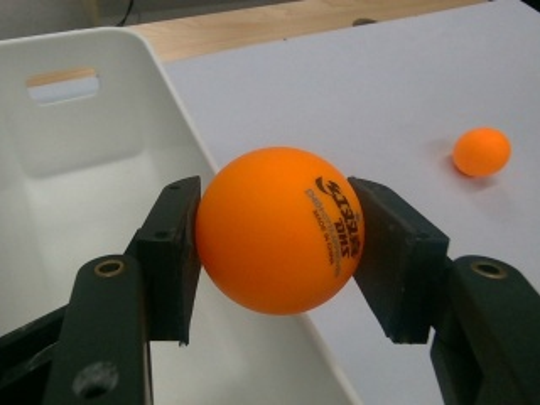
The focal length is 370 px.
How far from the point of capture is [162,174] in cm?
25.8

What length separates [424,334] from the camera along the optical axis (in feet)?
0.278

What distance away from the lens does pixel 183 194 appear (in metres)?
0.094

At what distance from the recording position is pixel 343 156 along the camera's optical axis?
1.039 ft

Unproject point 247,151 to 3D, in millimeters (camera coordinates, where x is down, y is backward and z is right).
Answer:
(-42, -302, -20)

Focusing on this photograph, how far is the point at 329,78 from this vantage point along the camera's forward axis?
1.236ft

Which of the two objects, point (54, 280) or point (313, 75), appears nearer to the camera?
point (54, 280)

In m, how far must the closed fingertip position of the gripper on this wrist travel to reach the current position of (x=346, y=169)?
0.207

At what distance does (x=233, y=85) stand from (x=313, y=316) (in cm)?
22.4

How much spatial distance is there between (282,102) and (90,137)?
6.91 inches

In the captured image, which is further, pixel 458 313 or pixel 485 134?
pixel 485 134

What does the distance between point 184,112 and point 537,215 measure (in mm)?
302

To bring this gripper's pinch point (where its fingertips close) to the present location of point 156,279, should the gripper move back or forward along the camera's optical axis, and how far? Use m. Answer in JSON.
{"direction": "back", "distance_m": 0.037}

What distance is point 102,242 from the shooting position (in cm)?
22.8

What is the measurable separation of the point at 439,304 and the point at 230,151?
0.238m

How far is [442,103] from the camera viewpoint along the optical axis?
1.261 feet

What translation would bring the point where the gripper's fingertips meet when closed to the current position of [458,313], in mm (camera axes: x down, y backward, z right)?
(19, 41, 35)

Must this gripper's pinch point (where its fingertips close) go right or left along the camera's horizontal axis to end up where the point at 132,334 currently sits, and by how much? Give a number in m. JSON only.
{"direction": "left", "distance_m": 0.021}

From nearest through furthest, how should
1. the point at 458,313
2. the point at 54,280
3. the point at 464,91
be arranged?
1. the point at 458,313
2. the point at 54,280
3. the point at 464,91

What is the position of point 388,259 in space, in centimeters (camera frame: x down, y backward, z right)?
(1.3, -8.5, 2.6)

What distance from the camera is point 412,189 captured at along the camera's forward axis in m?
0.309

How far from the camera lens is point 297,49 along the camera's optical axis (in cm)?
39.6

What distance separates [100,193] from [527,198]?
0.344m

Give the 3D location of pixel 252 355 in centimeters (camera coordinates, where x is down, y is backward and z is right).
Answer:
(8.4, -20.0, -1.0)

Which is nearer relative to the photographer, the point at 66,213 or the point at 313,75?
the point at 66,213

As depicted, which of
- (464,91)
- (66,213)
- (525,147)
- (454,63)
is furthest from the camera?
(454,63)

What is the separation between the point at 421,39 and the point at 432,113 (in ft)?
0.448
